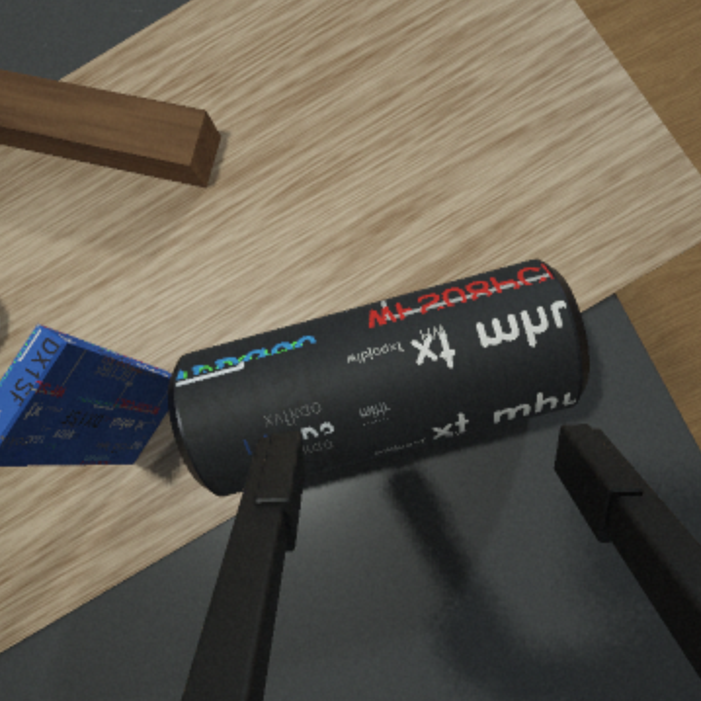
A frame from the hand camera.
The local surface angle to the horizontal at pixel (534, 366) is 27°.
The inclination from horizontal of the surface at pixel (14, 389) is 0°.
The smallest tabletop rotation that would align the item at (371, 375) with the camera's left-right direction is 14°.
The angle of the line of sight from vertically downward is 13°.
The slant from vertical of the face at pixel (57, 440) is 0°.
